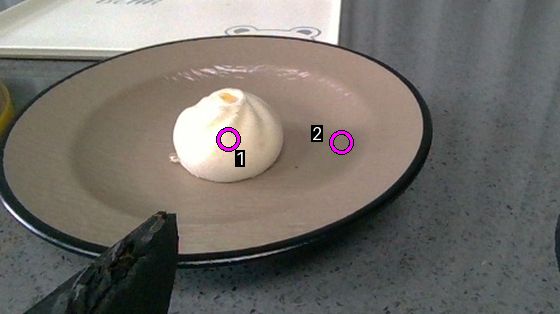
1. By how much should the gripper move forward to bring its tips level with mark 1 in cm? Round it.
12 cm
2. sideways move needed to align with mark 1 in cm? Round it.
left: 5 cm
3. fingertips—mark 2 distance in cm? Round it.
17 cm
